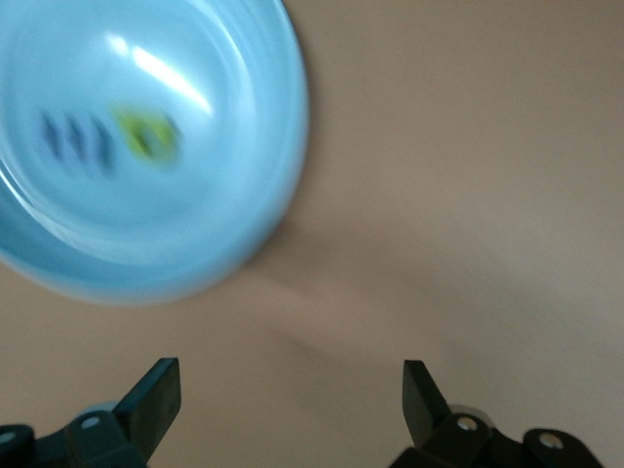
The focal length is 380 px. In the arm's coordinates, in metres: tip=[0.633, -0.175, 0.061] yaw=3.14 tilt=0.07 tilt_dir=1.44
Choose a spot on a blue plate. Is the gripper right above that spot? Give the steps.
Blue plate: at (154, 114)
Where the gripper would land: (298, 324)
Error right in the picture ≈ -0.073 m
Error up in the picture ≈ 0.122 m
Picture right, in the arm's axes = (cos(yaw), sin(yaw)) = (cos(3.14), sin(3.14)) = (-1.000, 0.002)
Picture up, in the arm's axes = (-sin(yaw), cos(yaw)) = (-0.002, -1.000)
Move = error right * picture right + error up * picture up = -0.073 * (-1.000, 0.002) + 0.122 * (-0.002, -1.000) = (0.073, -0.122) m
Goal = tip + move = (0.633, -0.175) + (0.073, -0.122) = (0.706, -0.297) m
Length of the move = sqrt(0.073^2 + (-0.122)^2) = 0.142 m
Lined up (within 0.02 m)? 0.142 >= 0.02, so no
